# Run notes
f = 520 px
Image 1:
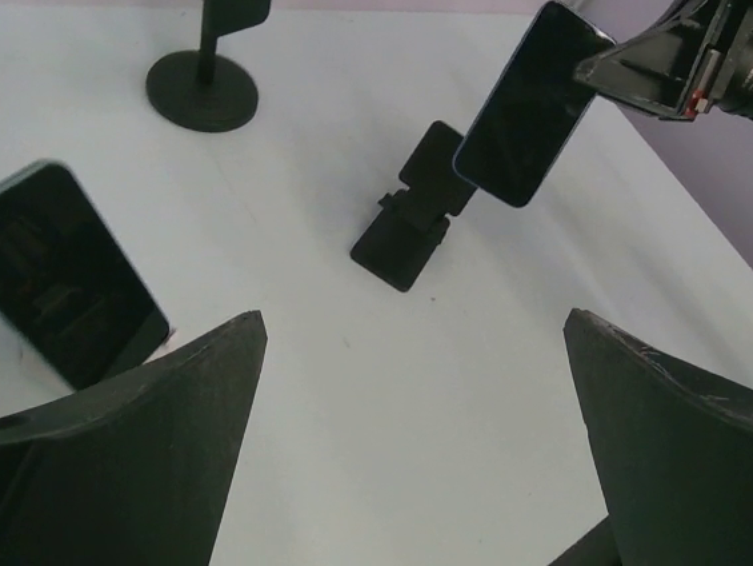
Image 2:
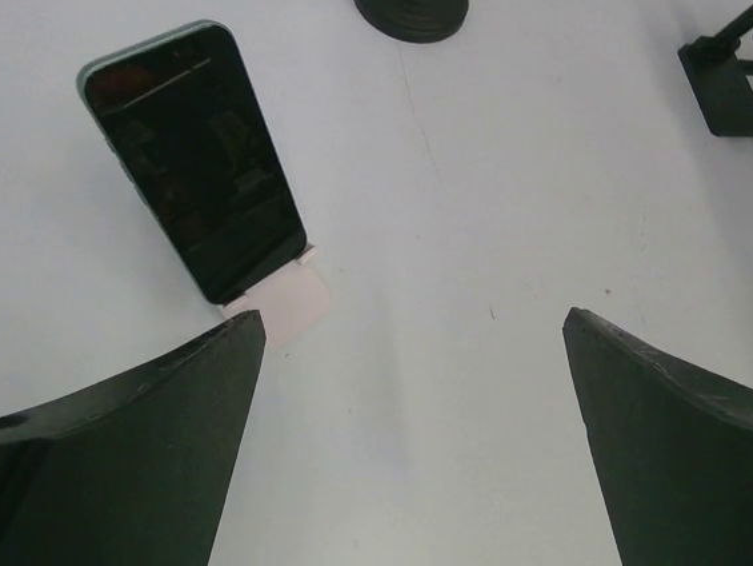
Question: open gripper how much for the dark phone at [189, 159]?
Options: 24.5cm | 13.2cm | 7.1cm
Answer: 7.1cm

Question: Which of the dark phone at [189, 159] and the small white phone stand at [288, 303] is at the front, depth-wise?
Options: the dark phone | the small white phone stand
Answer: the dark phone

